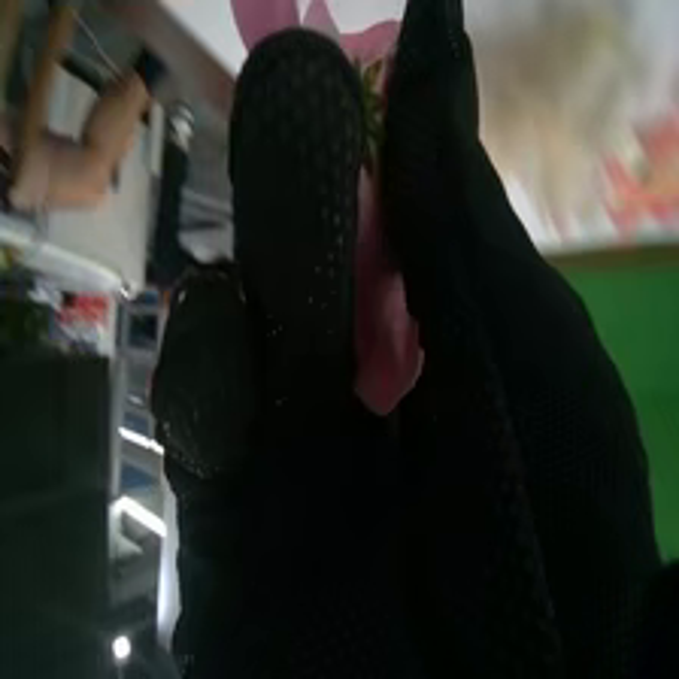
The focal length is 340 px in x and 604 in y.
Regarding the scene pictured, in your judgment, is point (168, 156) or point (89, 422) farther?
point (168, 156)

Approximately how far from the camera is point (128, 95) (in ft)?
4.19

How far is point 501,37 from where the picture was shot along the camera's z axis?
130mm

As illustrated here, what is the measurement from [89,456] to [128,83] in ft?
3.15

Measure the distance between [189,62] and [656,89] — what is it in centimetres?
19.9

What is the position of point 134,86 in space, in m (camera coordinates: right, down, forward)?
(-0.789, -0.536, 1.288)

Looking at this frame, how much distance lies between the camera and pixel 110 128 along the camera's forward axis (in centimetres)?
124.8

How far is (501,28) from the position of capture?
5.02 inches

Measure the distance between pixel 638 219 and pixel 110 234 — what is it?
6.988ft

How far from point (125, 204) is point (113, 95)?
64.0cm

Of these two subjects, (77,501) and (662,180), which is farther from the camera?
(77,501)

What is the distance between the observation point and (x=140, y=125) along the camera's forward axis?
1781mm

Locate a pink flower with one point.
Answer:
[386,325]

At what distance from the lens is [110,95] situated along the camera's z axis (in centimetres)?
125.2

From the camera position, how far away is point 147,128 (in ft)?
5.91

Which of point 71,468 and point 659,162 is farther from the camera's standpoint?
point 71,468

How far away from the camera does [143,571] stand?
3560 mm

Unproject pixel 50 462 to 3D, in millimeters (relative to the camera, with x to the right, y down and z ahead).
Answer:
(-530, 127, 613)
